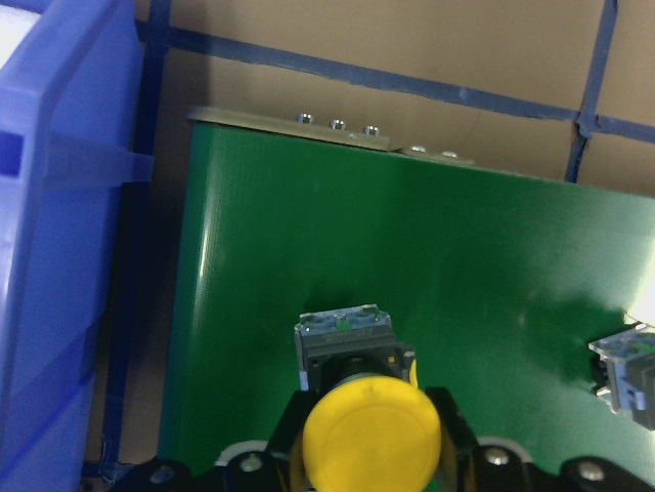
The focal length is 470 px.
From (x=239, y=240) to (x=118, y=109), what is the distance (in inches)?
3.22

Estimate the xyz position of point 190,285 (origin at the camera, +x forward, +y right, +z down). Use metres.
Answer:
(0.192, -0.056, 0.015)

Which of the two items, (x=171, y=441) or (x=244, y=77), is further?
(x=244, y=77)

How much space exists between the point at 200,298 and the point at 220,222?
0.105ft

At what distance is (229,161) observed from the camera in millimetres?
186

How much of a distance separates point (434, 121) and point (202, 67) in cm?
13.0

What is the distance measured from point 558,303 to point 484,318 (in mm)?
36

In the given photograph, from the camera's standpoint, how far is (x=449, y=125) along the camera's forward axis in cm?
27.1

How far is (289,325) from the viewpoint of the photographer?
7.80 inches

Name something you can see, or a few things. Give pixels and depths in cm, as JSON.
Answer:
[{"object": "belt", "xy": [430, 267], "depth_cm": 20.4}, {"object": "yellow button", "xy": [370, 431], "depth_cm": 12.1}]

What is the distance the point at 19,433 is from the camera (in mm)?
156

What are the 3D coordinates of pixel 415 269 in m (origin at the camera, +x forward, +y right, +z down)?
(0.203, 0.036, 0.009)

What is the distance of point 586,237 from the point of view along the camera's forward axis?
0.213m

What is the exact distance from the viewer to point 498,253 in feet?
0.683

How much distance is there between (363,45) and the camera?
0.257m

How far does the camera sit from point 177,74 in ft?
0.804

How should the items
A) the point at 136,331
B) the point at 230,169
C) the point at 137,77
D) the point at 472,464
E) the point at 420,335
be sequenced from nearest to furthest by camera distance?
the point at 472,464, the point at 230,169, the point at 420,335, the point at 137,77, the point at 136,331

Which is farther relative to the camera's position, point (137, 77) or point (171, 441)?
point (137, 77)
